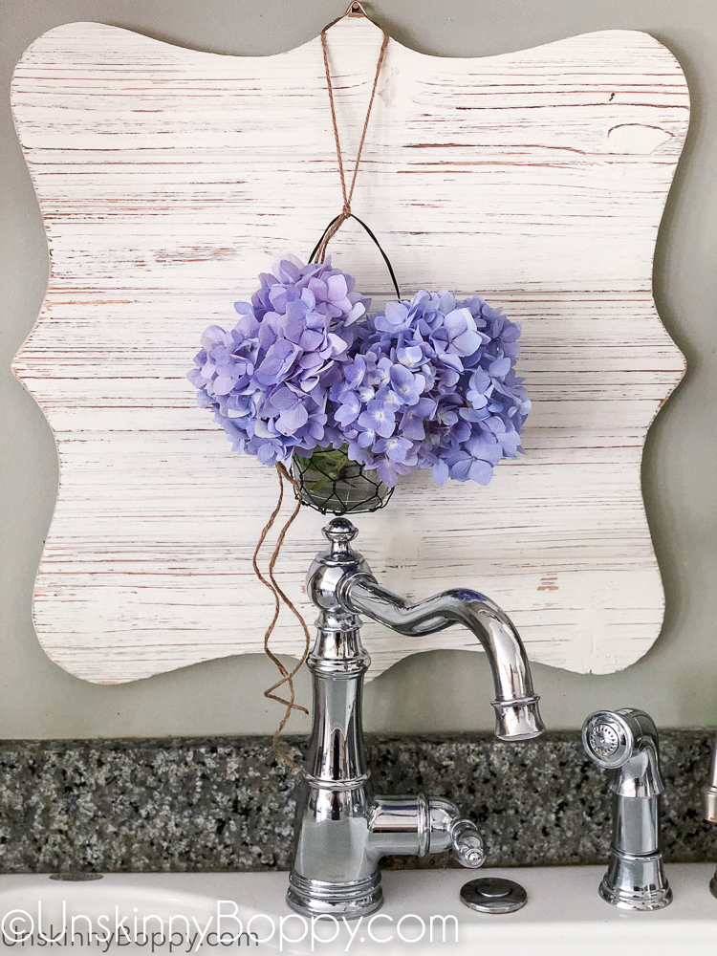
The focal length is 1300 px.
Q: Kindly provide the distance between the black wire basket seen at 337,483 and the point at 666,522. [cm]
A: It comes to 31 centimetres.
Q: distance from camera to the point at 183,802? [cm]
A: I'd estimate 106 centimetres.
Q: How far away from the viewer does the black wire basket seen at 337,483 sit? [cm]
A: 98 centimetres.
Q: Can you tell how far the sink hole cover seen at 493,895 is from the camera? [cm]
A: I'd say 104 centimetres.
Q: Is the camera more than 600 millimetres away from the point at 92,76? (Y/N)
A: Y
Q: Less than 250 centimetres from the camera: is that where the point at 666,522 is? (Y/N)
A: Y
